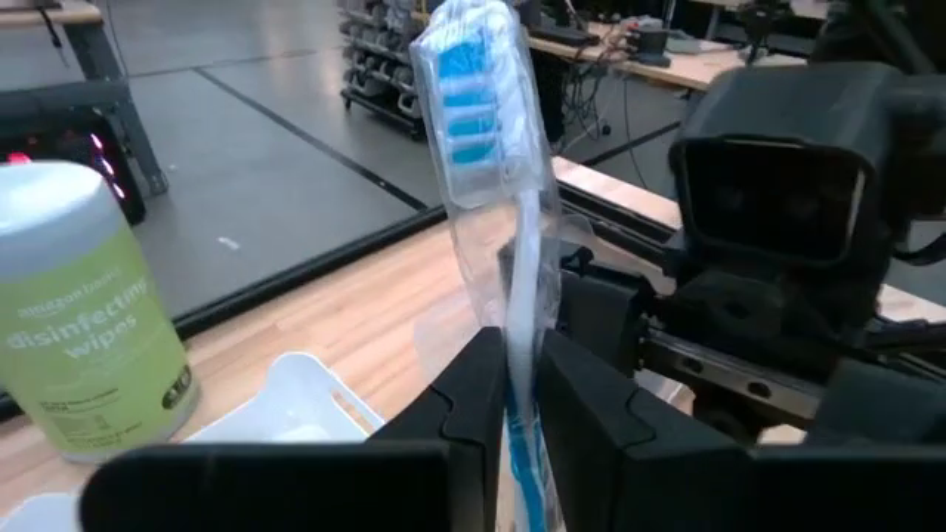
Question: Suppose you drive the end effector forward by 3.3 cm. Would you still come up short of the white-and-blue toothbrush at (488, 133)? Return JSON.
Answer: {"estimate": false}

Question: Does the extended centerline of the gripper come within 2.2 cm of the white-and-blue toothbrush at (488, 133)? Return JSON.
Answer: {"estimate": false}

